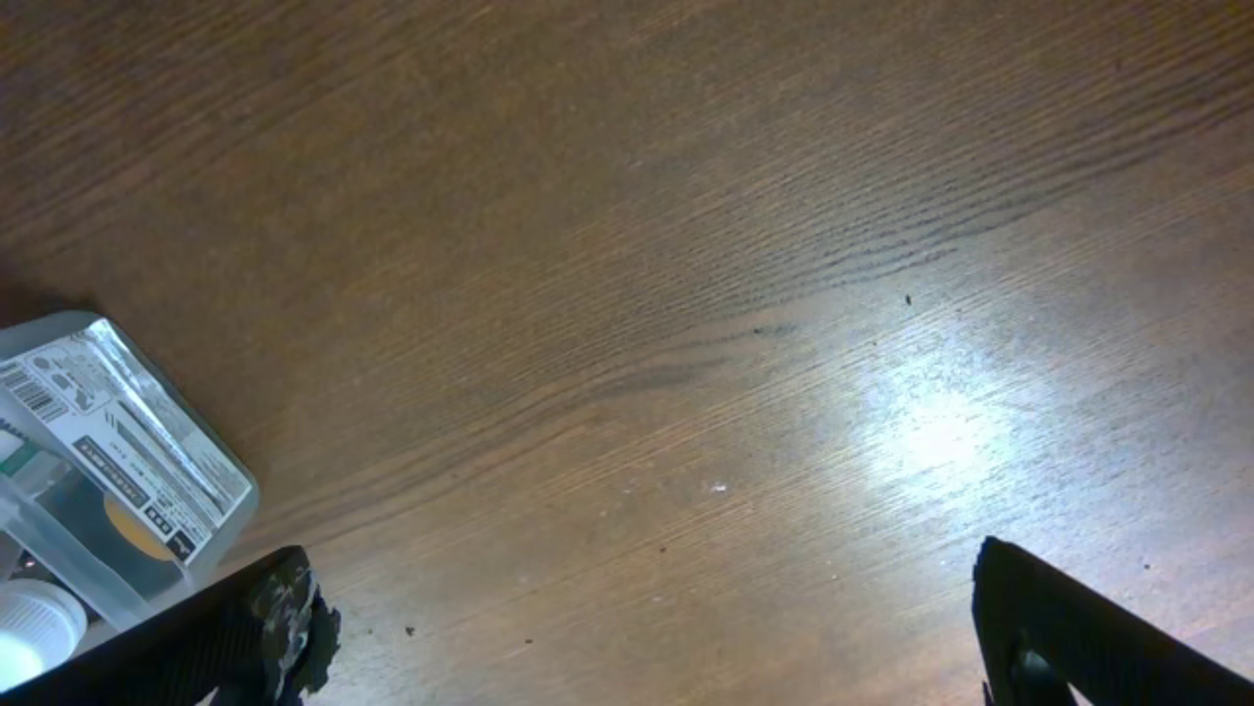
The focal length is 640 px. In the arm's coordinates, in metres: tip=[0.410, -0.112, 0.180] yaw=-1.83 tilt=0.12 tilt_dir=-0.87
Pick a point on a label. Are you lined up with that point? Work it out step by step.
Label: pixel (81, 381)
Going straight down, the gripper lands at: (593, 289)
Error right in the image ≈ -0.187 m
Error up in the image ≈ -0.023 m
Image right, in the arm's axes = (cos(yaw), sin(yaw)) = (cos(-1.83), sin(-1.83)) = (-0.256, -0.967)
Image up, in the arm's axes = (-sin(yaw), cos(yaw)) = (0.967, -0.256)
Move = error right × image right + error up × image up = -0.187 × (-0.256, -0.967) + (-0.023) × (0.967, -0.256) = (0.026, 0.187) m
New position = tip + move = (0.410, -0.112) + (0.026, 0.187) = (0.436, 0.075) m
Distance to move = √(0.026² + 0.187²) = 0.189 m
Lined up (within 0.02 m)? 0.189 ≥ 0.02, so no
